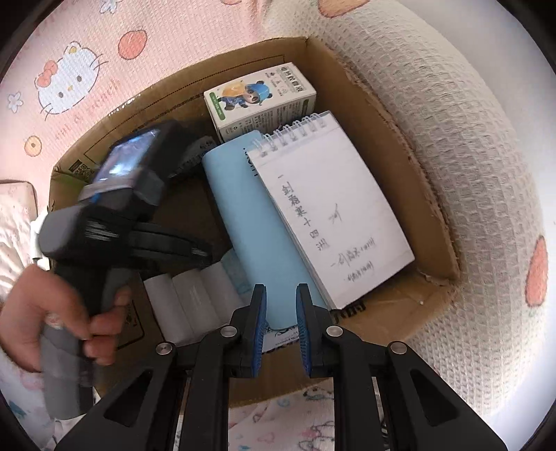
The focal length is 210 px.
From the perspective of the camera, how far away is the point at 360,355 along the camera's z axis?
0.061 meters

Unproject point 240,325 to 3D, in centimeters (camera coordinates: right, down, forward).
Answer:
(-1.5, 3.8, 8.2)

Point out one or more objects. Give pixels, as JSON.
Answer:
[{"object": "blue book", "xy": [256, 226]}, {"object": "small panda carton", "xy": [260, 101]}, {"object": "white spiral notepad", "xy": [330, 208]}, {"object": "pink cartoon blanket", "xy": [69, 69]}]

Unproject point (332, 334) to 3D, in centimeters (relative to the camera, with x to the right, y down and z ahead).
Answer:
(2.1, 3.8, 7.4)

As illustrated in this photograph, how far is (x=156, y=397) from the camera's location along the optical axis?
4.0 centimetres

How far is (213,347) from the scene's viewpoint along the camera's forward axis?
0.064 m

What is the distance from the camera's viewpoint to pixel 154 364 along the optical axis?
5.3 cm

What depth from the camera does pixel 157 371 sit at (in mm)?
50

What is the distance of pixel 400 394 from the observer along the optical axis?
1.73 inches

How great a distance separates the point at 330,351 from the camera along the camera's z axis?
6.9 cm

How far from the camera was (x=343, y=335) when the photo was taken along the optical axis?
73 mm
